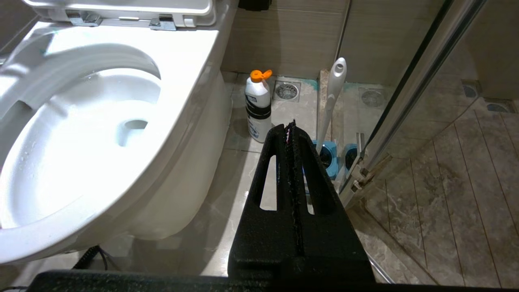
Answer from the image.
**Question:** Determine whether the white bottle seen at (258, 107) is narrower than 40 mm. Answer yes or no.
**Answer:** no

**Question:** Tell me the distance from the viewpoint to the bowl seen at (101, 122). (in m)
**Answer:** 0.581 m

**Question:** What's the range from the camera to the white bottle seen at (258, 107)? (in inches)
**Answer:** 27.6 in

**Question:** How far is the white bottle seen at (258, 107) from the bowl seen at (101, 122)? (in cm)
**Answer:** 37.6 cm

